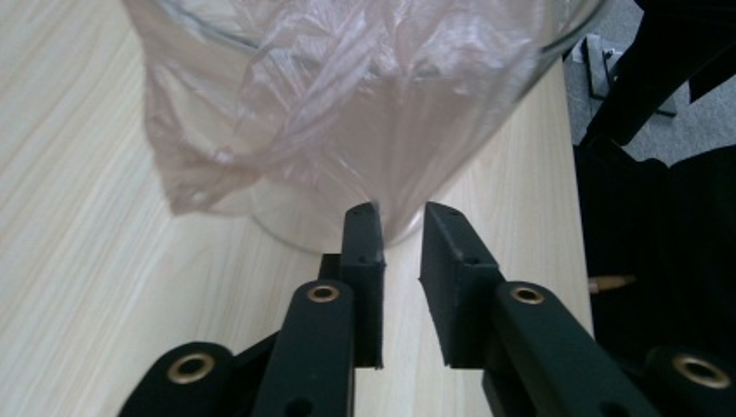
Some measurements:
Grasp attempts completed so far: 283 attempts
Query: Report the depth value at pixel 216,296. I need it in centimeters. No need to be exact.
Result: 21 cm
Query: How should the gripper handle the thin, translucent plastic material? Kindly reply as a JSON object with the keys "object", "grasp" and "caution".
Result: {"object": "thin translucent plastic bag", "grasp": "pinch a loose fold gently between the two fingertips", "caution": "pull slowly to avoid tearing the film or tipping the container"}
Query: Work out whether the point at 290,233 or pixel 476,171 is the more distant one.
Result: Pixel 476,171
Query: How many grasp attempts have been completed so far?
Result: 283 attempts
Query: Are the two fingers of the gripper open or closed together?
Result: Slightly open
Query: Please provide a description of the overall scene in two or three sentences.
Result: A black two-fingered gripper reaches over a pale wood-grain tabletop towards a clear, round container draped with a thin, translucent pinkish plastic bag. To the right, beyond the edge of the table, dark clothing and a grey floor are visible.
